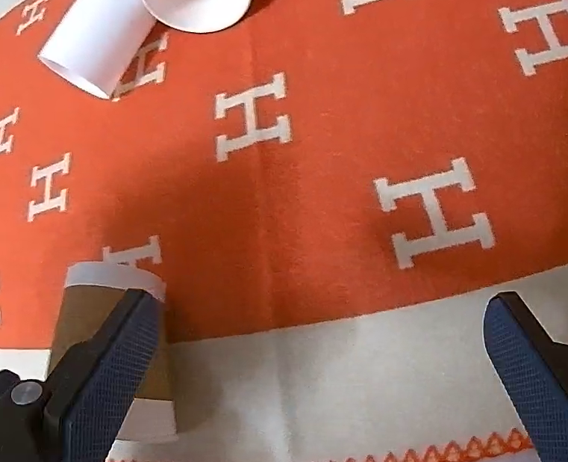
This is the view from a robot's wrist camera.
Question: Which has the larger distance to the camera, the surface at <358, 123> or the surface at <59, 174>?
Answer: Probably the surface at <59, 174>.

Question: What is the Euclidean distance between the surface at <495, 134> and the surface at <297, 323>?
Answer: roughly 5.4 in

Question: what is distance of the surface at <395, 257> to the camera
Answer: Maybe 8.5 in.

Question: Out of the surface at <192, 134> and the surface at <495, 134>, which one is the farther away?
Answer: The surface at <192, 134> is deeper.

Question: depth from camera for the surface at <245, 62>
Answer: Estimated at 10.8 in.

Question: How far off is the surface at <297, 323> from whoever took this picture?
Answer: Roughly 8.9 in from the viewpoint.

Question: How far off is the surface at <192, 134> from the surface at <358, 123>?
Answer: 4.2 in

